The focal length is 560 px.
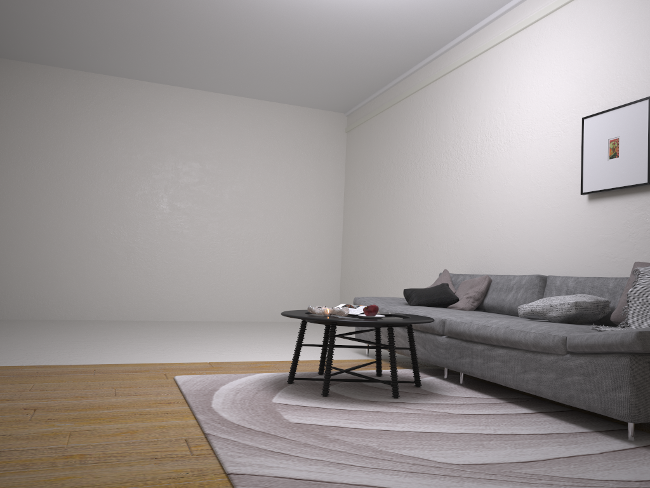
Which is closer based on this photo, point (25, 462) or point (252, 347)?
point (25, 462)

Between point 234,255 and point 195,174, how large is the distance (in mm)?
1253

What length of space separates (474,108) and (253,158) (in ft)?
12.0

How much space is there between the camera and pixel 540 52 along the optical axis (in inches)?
186

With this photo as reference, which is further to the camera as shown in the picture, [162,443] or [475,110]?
[475,110]

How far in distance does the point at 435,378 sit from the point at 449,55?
12.2 ft

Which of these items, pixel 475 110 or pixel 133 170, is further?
pixel 133 170

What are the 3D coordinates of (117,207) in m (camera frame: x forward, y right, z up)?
(7.40, -3.03, 0.49)

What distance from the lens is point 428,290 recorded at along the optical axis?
4.77 metres

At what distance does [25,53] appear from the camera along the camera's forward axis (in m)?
6.78

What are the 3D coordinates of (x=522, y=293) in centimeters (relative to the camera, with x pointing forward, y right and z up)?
(418, 130, -36)

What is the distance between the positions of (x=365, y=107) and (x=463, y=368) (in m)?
5.38

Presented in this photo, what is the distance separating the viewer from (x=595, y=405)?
8.31 ft

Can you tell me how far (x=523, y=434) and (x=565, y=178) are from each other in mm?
2496

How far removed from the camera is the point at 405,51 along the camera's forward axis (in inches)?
246

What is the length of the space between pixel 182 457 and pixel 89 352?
9.35ft

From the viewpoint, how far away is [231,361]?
14.3 feet

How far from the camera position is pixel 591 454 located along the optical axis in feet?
7.32

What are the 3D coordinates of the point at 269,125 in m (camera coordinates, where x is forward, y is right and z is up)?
(8.24, -1.14, 1.74)

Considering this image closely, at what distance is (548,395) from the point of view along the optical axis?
2.81 metres

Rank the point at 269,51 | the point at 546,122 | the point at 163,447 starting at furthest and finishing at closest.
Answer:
the point at 269,51 → the point at 546,122 → the point at 163,447

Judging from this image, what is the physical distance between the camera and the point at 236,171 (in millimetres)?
8029

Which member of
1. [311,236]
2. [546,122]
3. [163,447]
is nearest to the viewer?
[163,447]
